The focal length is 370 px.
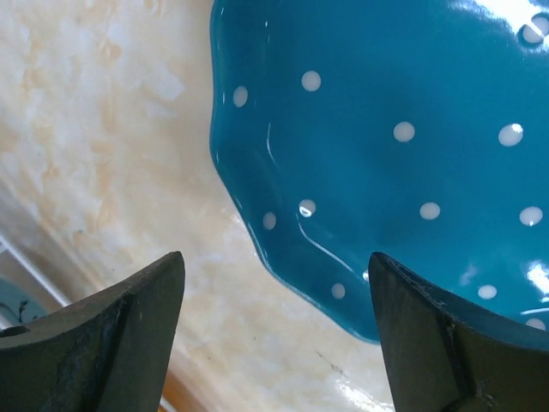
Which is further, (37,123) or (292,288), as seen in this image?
(37,123)

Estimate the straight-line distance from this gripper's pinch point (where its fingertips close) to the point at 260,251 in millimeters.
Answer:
8

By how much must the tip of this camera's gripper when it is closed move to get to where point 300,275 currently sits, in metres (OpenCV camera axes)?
(0.010, 0.008, 0.010)

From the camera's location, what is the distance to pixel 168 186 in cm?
18.1

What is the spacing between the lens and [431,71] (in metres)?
0.120

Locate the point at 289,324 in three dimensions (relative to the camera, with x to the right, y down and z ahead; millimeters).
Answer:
(8, 65, 203)

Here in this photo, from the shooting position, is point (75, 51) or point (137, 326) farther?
point (75, 51)

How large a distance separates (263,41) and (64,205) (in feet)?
0.478

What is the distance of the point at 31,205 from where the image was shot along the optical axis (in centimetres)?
21.0

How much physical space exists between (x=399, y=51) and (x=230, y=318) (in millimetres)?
162

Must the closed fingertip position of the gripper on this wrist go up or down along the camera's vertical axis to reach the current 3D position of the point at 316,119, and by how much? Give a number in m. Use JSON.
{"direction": "up", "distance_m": 0.053}

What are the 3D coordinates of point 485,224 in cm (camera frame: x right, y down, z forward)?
(8.1, 0.7, 13.9)

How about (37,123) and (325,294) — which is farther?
(37,123)

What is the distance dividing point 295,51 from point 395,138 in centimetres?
4.7

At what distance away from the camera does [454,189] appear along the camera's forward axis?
0.446 feet

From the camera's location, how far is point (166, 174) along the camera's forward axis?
178 mm

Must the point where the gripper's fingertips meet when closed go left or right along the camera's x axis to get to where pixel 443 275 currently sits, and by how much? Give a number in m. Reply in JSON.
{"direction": "right", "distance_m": 0.070}

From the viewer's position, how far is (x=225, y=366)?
23.5 cm

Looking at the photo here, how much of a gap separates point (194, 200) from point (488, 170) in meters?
0.126

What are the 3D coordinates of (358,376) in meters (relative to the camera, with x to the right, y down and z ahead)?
(0.049, 0.097, 0.209)

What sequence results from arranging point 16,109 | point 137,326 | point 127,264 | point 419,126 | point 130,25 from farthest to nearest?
point 127,264, point 16,109, point 130,25, point 419,126, point 137,326

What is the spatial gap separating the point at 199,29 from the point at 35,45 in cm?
7.8

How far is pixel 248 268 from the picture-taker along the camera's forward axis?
192mm

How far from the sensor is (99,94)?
167mm

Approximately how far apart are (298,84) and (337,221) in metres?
0.057

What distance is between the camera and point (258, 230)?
150mm

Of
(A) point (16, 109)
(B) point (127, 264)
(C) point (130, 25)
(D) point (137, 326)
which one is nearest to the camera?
(D) point (137, 326)
